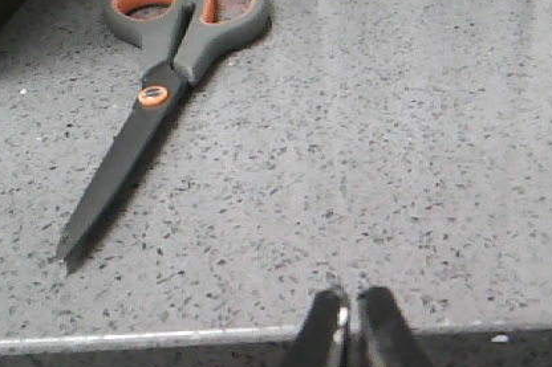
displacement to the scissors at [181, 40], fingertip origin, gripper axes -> Move 7.3 cm left, 1.9 cm up and 18.8 cm forward.
